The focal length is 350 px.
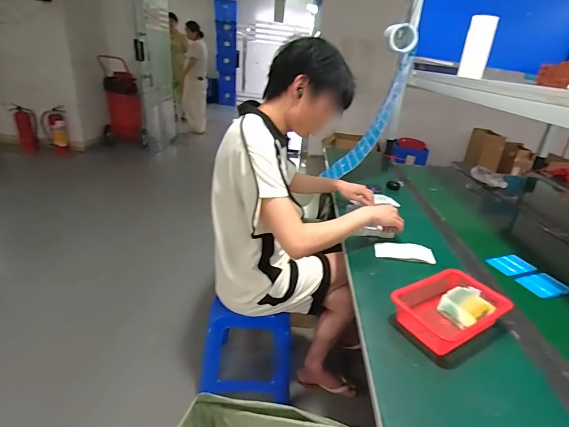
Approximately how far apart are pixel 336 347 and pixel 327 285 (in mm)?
363

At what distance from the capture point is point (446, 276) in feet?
2.550

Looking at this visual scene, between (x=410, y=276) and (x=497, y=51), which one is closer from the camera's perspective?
(x=410, y=276)

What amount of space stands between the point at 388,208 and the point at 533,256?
1105 mm

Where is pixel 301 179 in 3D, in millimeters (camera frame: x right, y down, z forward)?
(64, -127, 1288)

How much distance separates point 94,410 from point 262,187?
1551 mm

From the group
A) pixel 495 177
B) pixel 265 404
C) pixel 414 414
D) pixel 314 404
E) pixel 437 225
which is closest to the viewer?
pixel 414 414

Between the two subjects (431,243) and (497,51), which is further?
(497,51)

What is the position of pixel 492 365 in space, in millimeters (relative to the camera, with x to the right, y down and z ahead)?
(385, 282, 611)

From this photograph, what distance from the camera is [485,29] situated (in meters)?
1.229

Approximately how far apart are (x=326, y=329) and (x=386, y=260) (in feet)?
1.549

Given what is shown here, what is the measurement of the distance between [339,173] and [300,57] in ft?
2.383

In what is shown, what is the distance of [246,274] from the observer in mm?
1063

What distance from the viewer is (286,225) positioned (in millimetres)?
879

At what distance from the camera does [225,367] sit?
1.543 m

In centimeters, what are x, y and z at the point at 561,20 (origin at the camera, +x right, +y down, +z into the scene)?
(159.4, -111.4, 186.2)

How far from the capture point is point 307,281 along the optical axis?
114.7cm

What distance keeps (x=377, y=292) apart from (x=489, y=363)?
0.279 metres

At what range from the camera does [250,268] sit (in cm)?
106.1

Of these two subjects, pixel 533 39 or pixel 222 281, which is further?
pixel 533 39

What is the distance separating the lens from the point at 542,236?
163.4 cm

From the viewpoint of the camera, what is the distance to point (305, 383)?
1.500 meters

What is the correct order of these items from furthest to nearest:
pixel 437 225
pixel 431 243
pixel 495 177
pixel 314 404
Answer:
pixel 495 177 → pixel 314 404 → pixel 437 225 → pixel 431 243
